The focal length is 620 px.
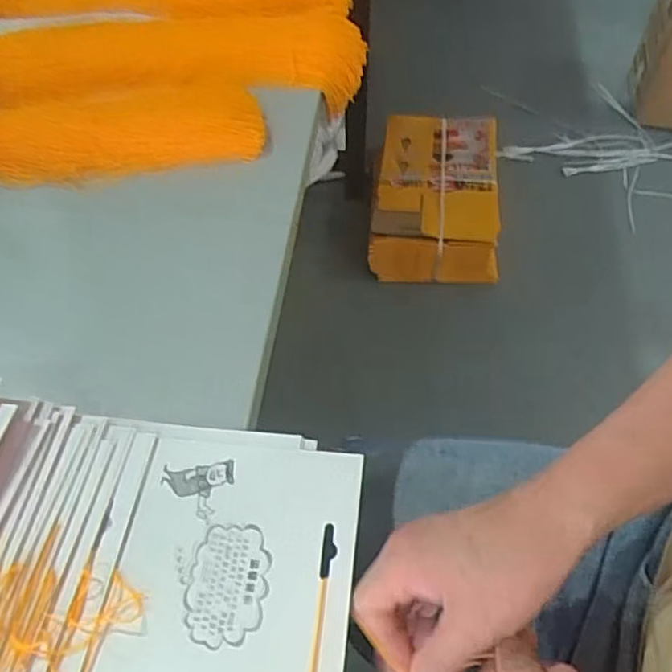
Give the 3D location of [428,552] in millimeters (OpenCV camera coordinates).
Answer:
(46, 106, 305)

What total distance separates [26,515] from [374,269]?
1052mm

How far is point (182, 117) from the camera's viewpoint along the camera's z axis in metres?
0.556

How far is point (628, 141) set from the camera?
1556 millimetres

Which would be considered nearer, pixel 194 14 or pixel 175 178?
pixel 175 178

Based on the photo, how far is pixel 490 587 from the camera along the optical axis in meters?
0.295

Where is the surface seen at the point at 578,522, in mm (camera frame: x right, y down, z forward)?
(116, 89, 296)

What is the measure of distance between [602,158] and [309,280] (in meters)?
0.817

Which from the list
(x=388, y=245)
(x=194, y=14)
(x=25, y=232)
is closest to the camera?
(x=25, y=232)

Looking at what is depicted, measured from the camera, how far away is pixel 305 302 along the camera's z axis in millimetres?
1345

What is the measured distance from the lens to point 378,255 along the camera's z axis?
1.307 metres

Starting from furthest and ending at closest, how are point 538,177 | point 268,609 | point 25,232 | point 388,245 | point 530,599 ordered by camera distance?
point 538,177, point 388,245, point 25,232, point 268,609, point 530,599

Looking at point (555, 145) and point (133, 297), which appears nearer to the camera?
point (133, 297)

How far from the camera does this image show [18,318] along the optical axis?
21.30 inches

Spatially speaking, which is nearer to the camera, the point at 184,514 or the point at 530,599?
the point at 530,599

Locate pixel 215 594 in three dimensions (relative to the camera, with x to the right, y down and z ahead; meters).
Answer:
(-0.065, 0.139, 0.335)

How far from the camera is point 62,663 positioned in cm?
31.3

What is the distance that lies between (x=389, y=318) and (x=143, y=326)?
2.792 ft

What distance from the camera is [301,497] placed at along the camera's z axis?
36.4 cm

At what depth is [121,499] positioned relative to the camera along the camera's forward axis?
36.6cm

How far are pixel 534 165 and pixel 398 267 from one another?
0.478 metres

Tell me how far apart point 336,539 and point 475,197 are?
1.137 meters

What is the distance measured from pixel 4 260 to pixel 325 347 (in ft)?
2.887
